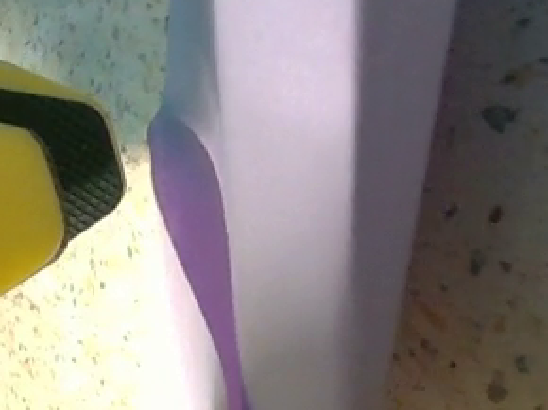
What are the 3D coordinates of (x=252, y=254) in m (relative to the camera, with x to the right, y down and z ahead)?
(-0.003, 0.006, 0.095)

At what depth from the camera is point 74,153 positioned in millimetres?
103

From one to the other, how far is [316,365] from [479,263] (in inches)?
0.95

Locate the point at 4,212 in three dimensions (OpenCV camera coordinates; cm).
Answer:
(-2.9, 0.1, 8.1)

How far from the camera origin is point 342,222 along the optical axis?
83 mm

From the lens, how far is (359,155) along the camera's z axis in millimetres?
80

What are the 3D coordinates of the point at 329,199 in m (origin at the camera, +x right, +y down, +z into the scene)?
(0.006, -0.001, 0.083)

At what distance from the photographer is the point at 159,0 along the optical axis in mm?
138

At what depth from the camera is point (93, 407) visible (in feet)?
0.65

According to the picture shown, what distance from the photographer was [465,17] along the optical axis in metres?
0.09

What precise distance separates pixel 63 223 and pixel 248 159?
0.078 feet

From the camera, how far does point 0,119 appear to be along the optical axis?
10.3cm

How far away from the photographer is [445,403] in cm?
10.1

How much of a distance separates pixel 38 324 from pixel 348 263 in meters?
0.16

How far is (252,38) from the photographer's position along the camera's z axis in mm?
89

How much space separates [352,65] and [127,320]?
11.2 cm

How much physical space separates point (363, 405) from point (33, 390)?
173 millimetres
